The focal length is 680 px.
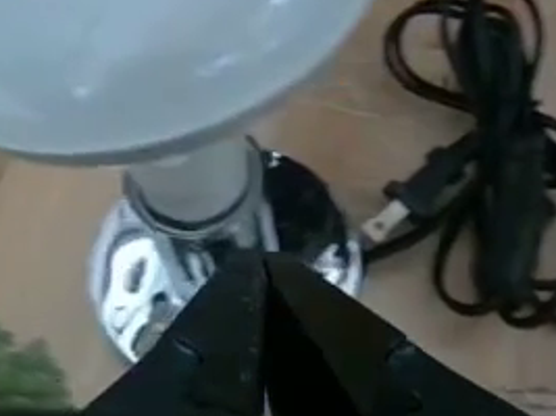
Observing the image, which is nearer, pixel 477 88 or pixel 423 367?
pixel 423 367

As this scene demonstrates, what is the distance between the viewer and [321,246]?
24.4 cm

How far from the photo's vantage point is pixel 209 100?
11.0 cm

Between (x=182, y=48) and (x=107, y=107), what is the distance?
1.6 centimetres

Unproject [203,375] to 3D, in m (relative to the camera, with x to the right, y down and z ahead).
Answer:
(-0.007, 0.016, 0.065)

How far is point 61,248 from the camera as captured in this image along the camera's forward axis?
26.3 cm

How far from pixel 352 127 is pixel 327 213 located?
0.157 ft

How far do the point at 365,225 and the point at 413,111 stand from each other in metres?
0.057

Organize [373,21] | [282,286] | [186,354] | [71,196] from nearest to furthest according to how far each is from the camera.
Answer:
[186,354], [282,286], [71,196], [373,21]

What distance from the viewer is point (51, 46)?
0.363 ft

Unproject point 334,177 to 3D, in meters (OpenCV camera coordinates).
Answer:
(0.021, -0.012, 0.271)

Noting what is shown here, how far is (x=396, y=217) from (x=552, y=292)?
2.18 inches

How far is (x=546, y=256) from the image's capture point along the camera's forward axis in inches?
9.76

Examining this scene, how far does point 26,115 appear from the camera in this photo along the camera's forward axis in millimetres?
109

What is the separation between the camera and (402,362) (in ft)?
0.231

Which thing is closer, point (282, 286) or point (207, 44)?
point (282, 286)

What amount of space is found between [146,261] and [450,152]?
0.387 feet

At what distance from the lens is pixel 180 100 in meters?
0.110

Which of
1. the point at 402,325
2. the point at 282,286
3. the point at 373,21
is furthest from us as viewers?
the point at 373,21

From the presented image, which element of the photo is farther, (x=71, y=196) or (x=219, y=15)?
(x=71, y=196)

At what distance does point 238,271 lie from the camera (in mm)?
95

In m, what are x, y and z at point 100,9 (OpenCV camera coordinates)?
(-0.030, -0.034, 0.111)

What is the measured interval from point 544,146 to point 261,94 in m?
0.163
